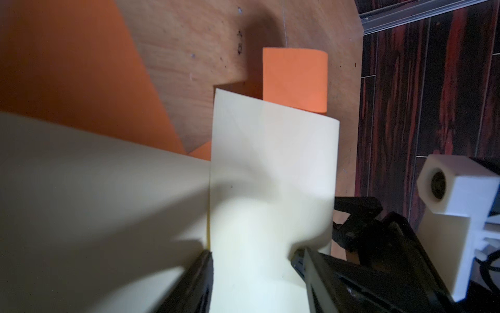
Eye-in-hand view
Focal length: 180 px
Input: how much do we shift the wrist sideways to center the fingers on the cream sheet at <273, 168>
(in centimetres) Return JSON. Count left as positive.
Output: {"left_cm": -1.0}
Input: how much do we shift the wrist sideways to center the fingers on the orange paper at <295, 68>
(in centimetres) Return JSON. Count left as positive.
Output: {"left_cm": -2.2}
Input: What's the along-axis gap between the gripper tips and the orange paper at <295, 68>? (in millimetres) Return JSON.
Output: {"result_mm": 47}
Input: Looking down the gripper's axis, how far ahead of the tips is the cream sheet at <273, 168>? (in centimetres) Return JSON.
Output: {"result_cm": 2.7}
